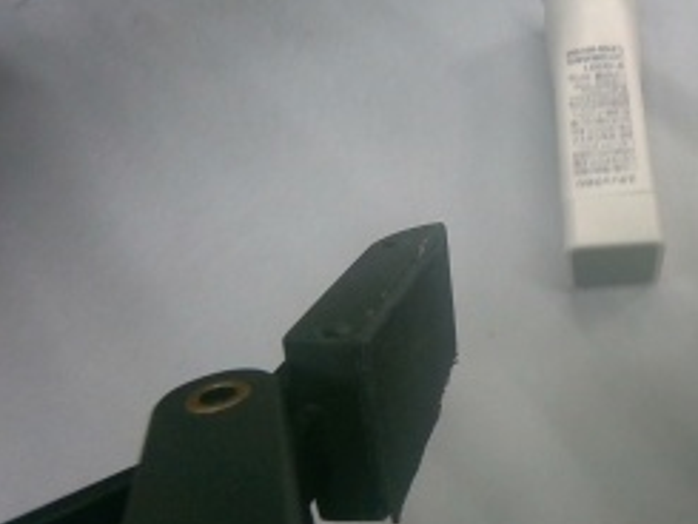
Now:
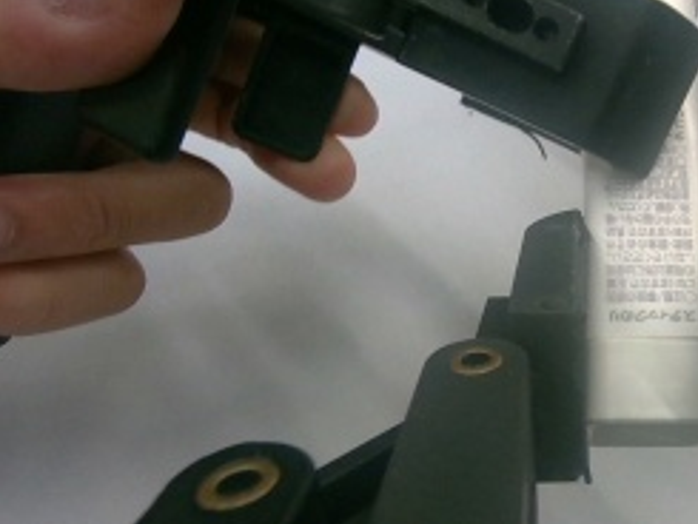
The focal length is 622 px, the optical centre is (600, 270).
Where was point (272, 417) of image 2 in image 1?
out of view
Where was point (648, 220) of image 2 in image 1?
moved
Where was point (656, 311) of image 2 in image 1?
moved
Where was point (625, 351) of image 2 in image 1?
moved
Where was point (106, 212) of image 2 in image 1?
out of view
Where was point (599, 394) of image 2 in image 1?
moved
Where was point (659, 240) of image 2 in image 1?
moved
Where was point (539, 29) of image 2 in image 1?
moved
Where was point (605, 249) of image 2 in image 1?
moved
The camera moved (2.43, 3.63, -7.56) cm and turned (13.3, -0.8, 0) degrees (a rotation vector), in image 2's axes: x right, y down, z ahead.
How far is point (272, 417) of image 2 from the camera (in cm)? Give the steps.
Same point in image 1: out of view, so can't triangulate
Depth: about 16.8 cm
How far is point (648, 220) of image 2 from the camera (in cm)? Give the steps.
Same point in image 1: it moved, so can't triangulate
Depth: about 8.8 cm
